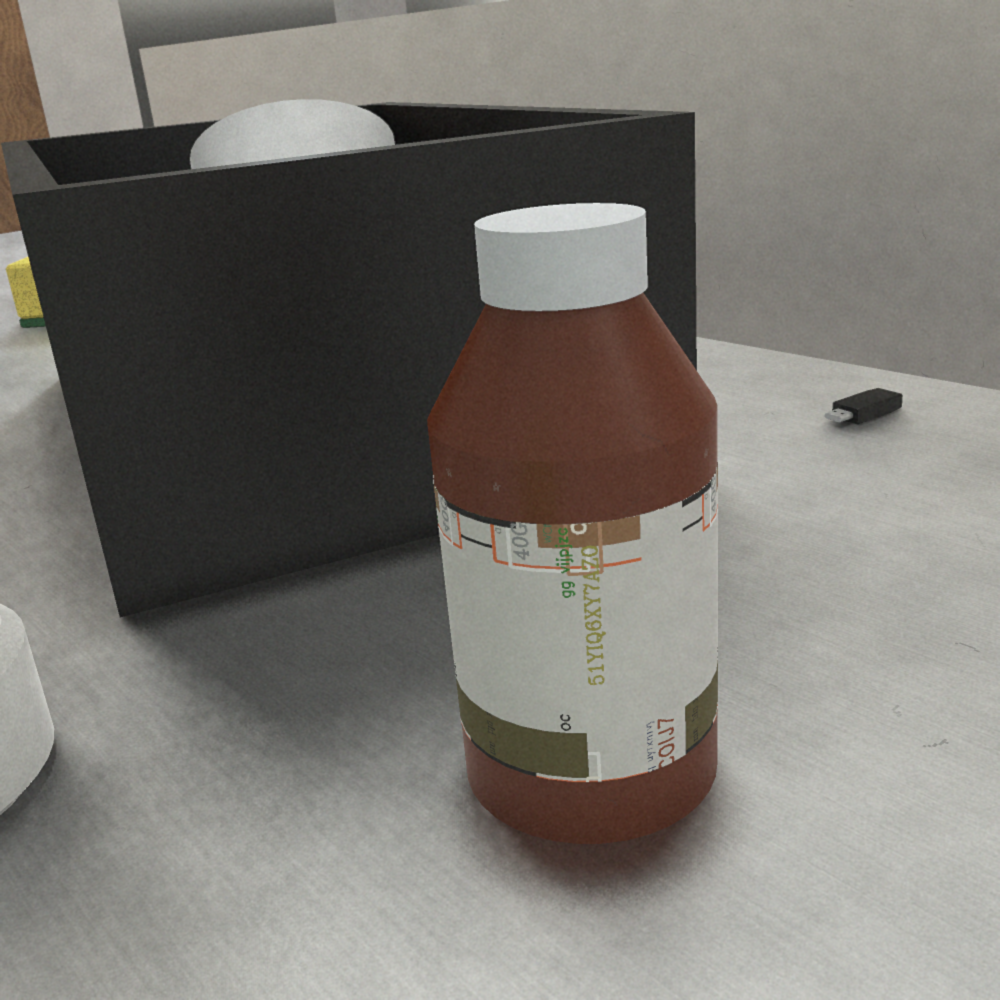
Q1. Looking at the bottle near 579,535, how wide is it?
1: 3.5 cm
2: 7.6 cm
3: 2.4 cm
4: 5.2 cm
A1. 4

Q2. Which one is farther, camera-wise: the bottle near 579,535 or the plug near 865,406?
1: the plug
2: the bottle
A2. 1

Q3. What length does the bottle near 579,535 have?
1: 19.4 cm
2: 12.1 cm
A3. 2

